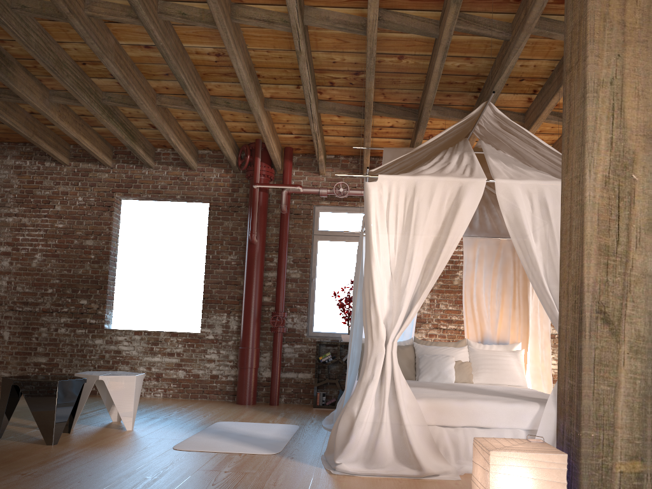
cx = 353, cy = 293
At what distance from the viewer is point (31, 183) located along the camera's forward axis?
7.67 m

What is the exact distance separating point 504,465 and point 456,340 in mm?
5278

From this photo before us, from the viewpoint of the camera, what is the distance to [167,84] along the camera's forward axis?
587cm

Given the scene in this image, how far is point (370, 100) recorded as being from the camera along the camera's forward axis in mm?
5452

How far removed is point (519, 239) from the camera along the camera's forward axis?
4.03 m

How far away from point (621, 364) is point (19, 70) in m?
6.04

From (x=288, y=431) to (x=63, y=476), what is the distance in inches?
86.6

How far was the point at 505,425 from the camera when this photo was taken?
404 centimetres

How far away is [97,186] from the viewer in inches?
302

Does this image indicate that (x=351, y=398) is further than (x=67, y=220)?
No

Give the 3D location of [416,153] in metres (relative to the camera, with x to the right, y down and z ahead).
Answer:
(0.47, -1.07, 4.29)

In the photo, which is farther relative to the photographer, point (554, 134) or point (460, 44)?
point (554, 134)

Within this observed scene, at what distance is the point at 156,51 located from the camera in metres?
5.24

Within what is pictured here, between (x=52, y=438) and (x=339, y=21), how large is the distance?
3.96 m

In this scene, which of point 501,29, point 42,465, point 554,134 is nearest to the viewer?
point 42,465

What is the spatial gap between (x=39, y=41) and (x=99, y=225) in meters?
3.09

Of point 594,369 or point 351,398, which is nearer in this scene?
point 594,369

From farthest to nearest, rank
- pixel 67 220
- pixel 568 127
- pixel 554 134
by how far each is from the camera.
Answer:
pixel 67 220 → pixel 554 134 → pixel 568 127

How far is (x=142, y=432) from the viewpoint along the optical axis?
16.3 ft

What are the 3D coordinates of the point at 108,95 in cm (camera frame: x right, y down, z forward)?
(-268, -215, 611)

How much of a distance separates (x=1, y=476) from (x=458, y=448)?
291cm

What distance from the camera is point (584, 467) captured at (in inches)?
87.6

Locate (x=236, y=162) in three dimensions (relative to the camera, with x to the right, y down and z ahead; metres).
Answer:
(-1.56, -1.73, 7.43)
